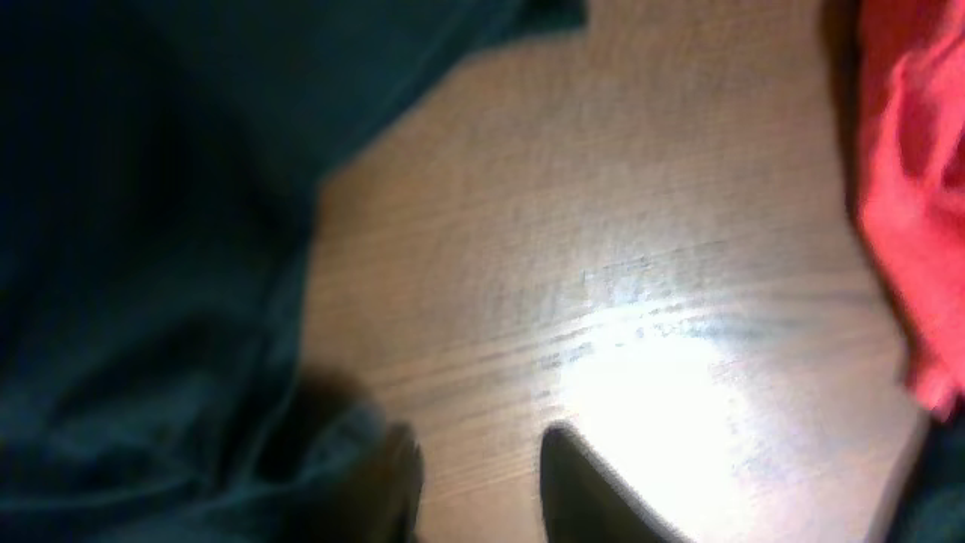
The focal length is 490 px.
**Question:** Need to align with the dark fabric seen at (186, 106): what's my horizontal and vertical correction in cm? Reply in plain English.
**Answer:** The lateral and vertical move bringing the gripper in line with the dark fabric seen at (186, 106) is 7.1cm left and 5.8cm up.

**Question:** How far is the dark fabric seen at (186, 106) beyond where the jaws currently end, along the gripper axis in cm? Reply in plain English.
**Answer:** Along where the gripper points, the separation between its tips and the dark fabric seen at (186, 106) is 5.1cm.

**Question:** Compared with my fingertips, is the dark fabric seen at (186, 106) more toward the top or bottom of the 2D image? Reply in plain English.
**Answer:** The dark fabric seen at (186, 106) is nearer the top of the 2D image than the fingertips.

